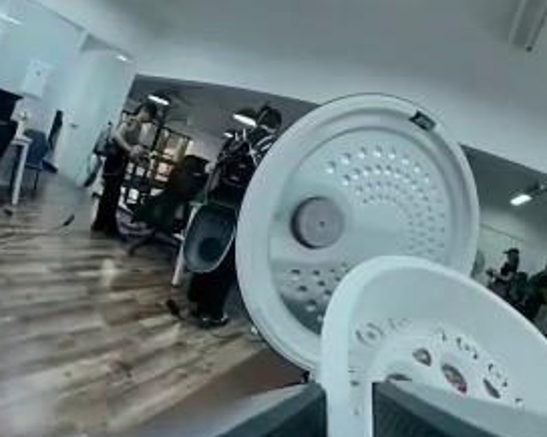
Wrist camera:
Q1. Measure how far point (171, 176) and point (177, 188) are from each other. Give it in feet. Number only.
A1. 0.5

Q2. I need to know which is nearer the camera, point (177, 19) or point (427, 176).
A2. point (427, 176)

Q3. What's the distance from my viewpoint to point (310, 49), in feet? Number only.
A3. 10.8

Q4. For this image, determine the depth of point (310, 264). Give it in feet. Number only.
A4. 0.8

